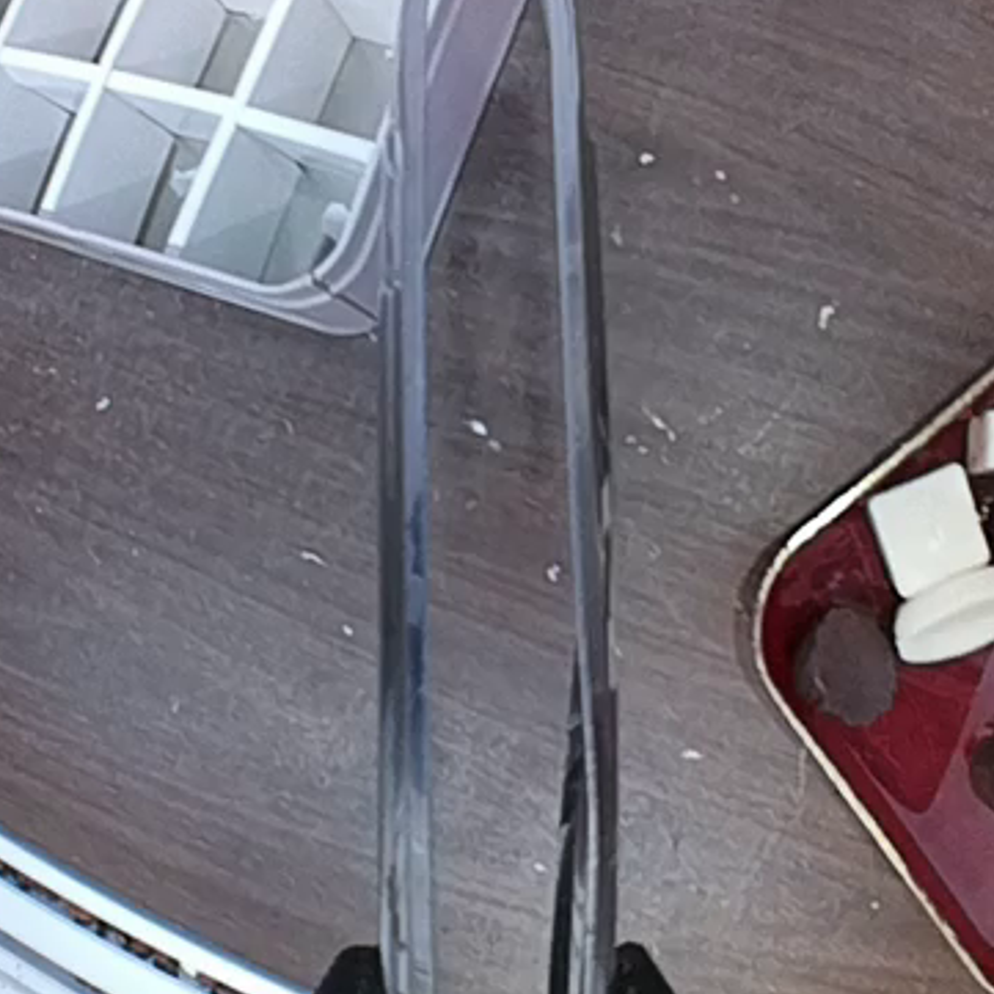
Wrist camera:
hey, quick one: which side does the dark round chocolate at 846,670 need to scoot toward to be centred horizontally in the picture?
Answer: Left
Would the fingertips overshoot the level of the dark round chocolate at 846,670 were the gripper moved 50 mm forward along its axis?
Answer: No
